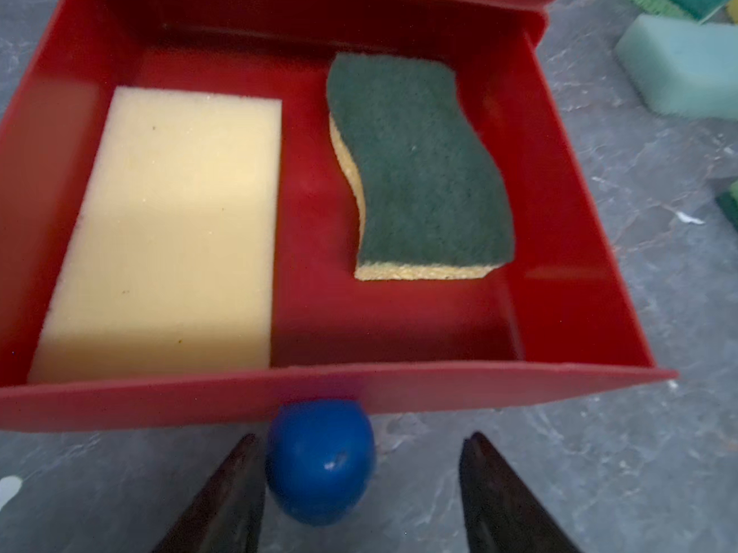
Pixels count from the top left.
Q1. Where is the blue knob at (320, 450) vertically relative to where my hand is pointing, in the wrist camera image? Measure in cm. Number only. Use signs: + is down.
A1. 0.1

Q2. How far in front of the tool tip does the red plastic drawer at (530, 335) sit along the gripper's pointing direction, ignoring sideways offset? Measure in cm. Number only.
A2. 6.1

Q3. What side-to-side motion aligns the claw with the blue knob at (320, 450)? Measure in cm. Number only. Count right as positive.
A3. -1.0

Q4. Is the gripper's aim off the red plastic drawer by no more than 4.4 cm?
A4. no

